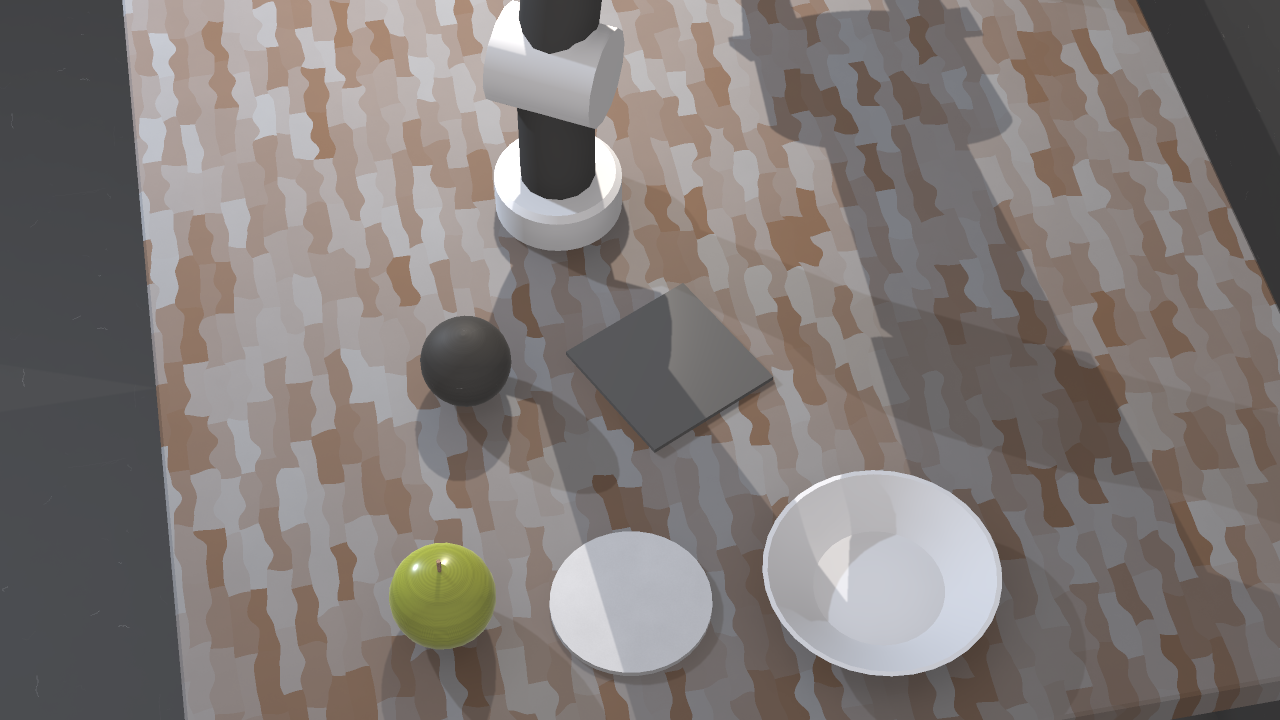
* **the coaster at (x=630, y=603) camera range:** 4.4 feet
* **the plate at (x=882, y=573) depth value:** 4.4 feet
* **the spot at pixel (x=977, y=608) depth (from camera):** 4.3 feet
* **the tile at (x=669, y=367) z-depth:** 4.7 feet
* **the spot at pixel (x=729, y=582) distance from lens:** 4.4 feet
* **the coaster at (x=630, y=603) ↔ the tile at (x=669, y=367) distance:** 0.6 feet
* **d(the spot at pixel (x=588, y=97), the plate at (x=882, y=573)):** 1.1 feet
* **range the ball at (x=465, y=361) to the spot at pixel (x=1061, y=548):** 1.2 feet
